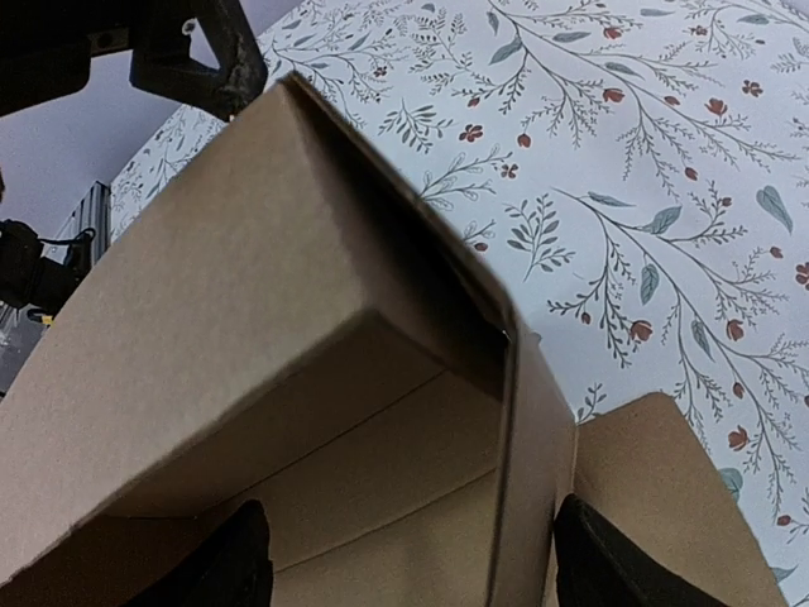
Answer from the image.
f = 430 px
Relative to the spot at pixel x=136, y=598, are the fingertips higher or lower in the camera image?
higher

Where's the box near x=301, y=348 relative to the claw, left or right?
left

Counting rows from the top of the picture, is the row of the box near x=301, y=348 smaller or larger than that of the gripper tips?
smaller

